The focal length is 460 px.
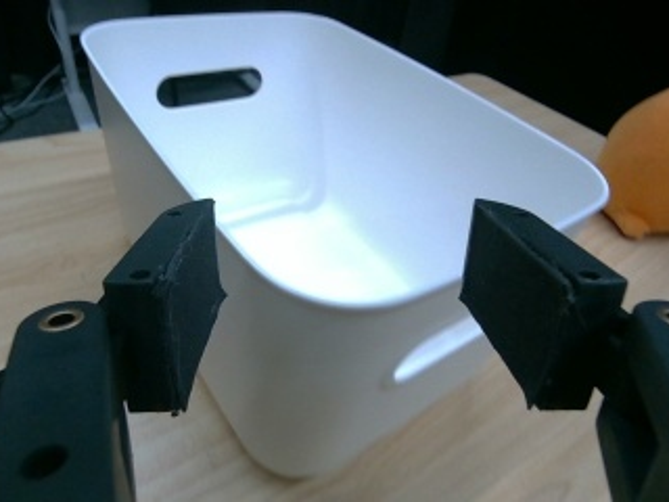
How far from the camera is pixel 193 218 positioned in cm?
9.2

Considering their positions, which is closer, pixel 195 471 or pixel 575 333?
pixel 575 333

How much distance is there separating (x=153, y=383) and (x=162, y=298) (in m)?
0.016

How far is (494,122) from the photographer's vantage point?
26.3 centimetres

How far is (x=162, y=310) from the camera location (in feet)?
0.235

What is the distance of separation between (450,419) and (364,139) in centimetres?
20.4

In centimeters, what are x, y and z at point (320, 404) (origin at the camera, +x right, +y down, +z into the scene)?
(-0.5, 5.8, 17.2)

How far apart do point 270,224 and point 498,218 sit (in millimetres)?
290

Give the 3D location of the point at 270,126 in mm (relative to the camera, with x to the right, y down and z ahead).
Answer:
(-53, -103, 372)

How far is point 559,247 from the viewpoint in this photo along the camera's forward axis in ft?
0.280

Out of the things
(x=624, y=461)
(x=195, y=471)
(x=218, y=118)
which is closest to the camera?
(x=624, y=461)

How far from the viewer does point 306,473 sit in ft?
0.727

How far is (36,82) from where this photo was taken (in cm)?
180.7

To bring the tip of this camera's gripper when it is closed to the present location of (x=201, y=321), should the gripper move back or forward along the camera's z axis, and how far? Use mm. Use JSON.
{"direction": "back", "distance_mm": 18}

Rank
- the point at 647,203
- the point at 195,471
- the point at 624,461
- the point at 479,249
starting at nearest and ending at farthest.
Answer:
the point at 624,461 < the point at 479,249 < the point at 195,471 < the point at 647,203

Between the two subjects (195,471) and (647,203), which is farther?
(647,203)

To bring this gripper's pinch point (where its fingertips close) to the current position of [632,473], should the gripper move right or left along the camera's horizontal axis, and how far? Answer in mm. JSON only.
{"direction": "right", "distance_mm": 42}

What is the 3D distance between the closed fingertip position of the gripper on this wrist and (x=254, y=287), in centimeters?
4.2

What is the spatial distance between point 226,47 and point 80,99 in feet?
5.652

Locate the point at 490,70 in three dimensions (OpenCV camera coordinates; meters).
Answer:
(0.427, -0.498, 1.262)

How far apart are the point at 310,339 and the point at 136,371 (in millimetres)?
70

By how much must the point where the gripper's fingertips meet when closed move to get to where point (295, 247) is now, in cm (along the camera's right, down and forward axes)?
(-3.1, 0.2, 25.1)

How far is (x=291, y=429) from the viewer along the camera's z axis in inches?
7.36

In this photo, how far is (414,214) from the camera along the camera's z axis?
0.326 m

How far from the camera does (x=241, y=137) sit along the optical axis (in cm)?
36.2

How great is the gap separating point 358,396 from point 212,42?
264mm

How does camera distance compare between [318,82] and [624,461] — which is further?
[318,82]
